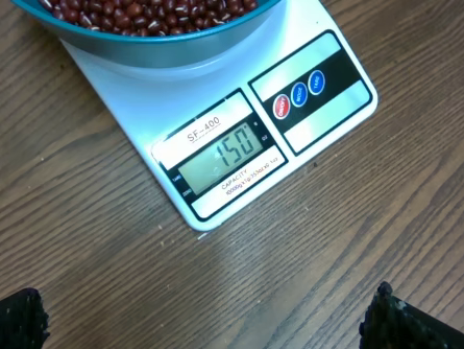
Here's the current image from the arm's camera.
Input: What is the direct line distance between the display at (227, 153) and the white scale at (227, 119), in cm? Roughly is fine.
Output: 2 cm
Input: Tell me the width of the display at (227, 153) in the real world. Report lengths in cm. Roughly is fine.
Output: 2 cm
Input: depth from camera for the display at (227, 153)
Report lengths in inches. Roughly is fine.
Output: 8 in
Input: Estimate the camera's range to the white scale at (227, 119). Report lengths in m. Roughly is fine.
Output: 0.21 m
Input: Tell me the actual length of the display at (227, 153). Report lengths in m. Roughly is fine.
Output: 0.05 m
